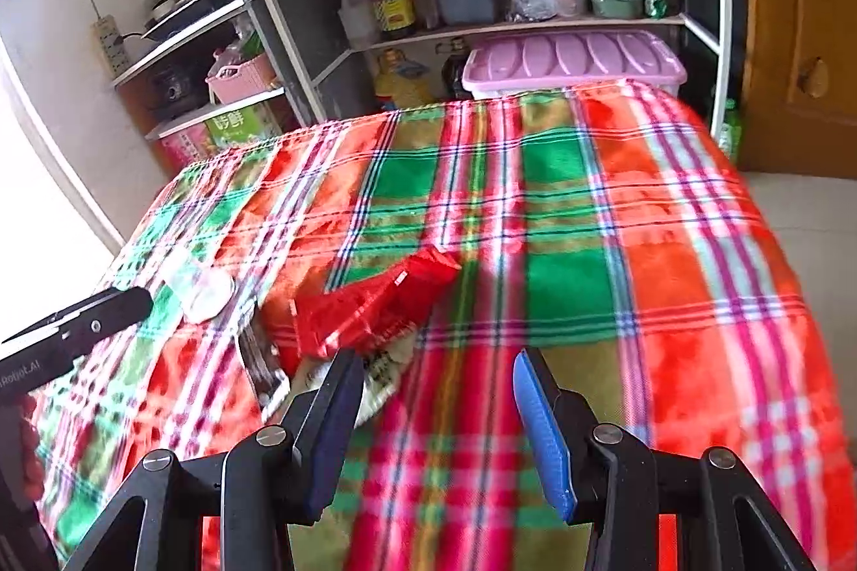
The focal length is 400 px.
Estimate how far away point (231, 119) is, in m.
1.080
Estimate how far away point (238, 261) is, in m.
0.280
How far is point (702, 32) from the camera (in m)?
0.694
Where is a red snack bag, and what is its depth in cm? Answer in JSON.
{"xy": [364, 314], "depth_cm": 18.0}
